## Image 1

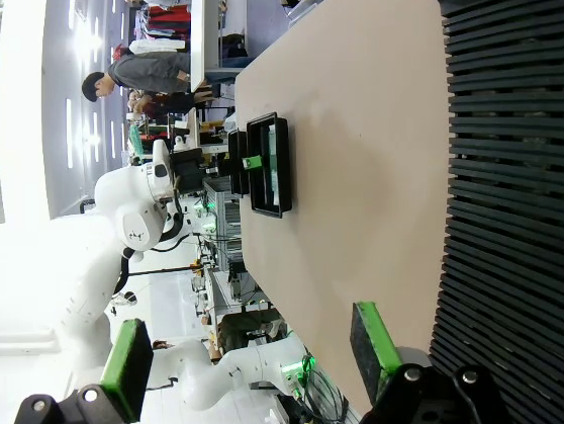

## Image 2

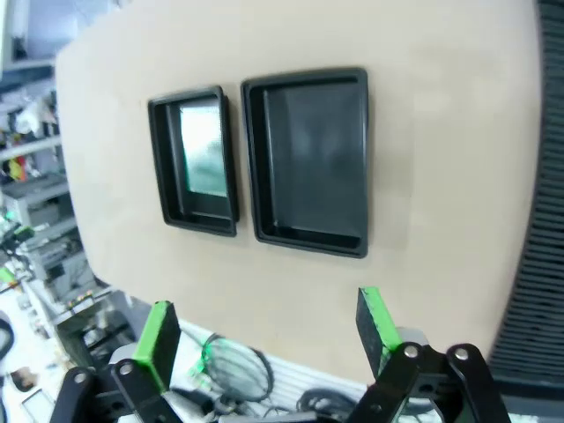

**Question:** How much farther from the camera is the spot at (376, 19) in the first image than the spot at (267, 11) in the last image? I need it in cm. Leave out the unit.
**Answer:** 5.0

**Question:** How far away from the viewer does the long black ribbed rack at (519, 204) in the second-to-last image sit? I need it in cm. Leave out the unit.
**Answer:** 20.4

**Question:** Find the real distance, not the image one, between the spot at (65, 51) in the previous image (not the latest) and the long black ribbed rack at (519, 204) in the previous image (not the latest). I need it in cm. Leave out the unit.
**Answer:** 535.6

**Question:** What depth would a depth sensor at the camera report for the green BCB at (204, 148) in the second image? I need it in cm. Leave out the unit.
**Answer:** 41.8

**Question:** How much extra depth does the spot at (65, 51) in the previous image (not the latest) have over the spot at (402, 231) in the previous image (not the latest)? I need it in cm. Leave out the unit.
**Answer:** 364.6

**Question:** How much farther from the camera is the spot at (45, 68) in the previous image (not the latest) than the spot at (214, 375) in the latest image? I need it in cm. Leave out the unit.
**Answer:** 260.7

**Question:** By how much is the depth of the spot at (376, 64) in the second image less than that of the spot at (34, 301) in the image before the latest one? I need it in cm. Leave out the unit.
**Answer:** 340.9

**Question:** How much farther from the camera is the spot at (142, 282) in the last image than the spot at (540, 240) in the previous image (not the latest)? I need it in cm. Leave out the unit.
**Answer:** 43.7

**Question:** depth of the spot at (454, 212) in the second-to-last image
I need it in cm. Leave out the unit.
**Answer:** 26.5

